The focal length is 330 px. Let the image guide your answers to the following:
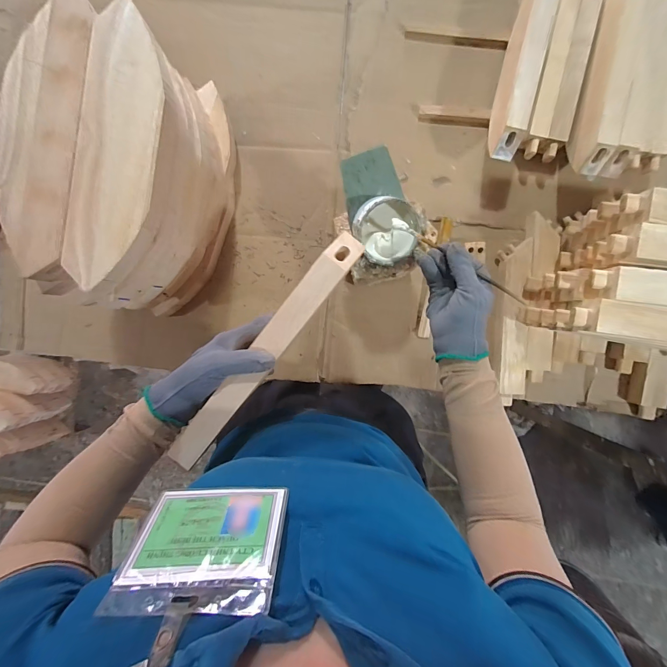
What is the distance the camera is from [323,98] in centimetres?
61.5

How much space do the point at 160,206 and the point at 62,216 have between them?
10.8 centimetres

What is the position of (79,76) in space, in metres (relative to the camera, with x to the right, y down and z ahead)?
(-0.292, -0.296, 0.384)

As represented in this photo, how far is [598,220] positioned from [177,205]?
0.58m

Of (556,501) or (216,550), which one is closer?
(216,550)

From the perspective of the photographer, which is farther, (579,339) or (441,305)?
(579,339)

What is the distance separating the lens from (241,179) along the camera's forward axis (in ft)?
2.04

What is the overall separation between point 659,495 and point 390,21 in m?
1.77

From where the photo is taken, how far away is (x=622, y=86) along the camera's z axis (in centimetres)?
48.9

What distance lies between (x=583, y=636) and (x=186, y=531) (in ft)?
0.90

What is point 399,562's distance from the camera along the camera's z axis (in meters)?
0.23

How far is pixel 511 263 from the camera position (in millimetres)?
575

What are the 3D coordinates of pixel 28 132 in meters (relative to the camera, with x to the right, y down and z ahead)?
(-0.353, -0.233, 0.385)

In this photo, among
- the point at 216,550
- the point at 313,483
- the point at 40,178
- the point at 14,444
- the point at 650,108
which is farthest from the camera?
the point at 14,444

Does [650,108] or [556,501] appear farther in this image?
[556,501]

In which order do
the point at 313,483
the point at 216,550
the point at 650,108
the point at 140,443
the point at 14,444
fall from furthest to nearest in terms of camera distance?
the point at 14,444, the point at 650,108, the point at 140,443, the point at 313,483, the point at 216,550

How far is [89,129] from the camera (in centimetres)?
38.5

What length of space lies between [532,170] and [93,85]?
661 millimetres

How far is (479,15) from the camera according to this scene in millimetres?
593

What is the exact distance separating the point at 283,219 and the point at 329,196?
0.10 m

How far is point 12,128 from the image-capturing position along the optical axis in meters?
0.39

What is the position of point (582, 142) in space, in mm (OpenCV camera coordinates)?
(384, -294, 513)

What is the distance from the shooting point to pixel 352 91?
610mm
